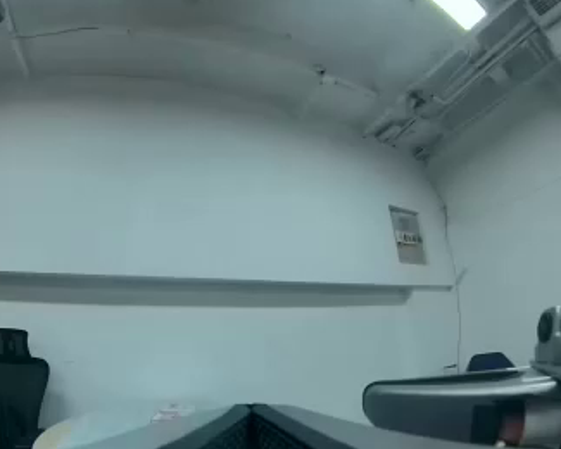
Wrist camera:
- dist the table at [73, 436] to pixel [178, 149]?
- From the table at [73, 436] to pixel [178, 149] it is 1.77 meters.
- Depth reading at the table at [73, 436]?
- Looking through the camera, the table at [73, 436] is about 0.57 meters away.
- What's the depth to pixel [14, 196]?
- The range from the camera to pixel [14, 196] is 1.14 meters.
- Find the distance between pixel [347, 85] and the camera.
- In camera coordinates, pixel [347, 85] has a depth of 2.14 meters.
- Tell me how far into the scene pixel [49, 164] sits, measured from the camera.
- Looking through the camera, pixel [49, 164] is about 1.31 meters away.
- Let me know the depth of pixel [320, 156].
- Pixel [320, 156] lies at roughly 2.35 meters from the camera.
- What is the distance between the camera and pixel [192, 377]?
- The estimated depth of pixel [192, 377] from the camera is 1.33 meters.
- How far does pixel [178, 149] lie from the point of view of this shot?
- The estimated depth of pixel [178, 149] from the camera is 1.76 meters.
